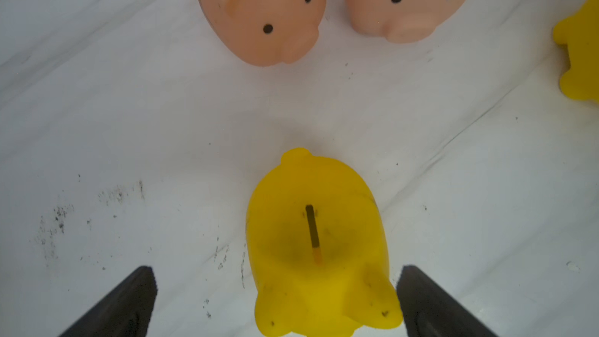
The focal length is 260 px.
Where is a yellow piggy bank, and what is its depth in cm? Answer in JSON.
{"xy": [315, 233], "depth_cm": 15.2}
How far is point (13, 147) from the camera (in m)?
0.294
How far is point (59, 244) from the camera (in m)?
0.271
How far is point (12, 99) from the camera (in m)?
0.302
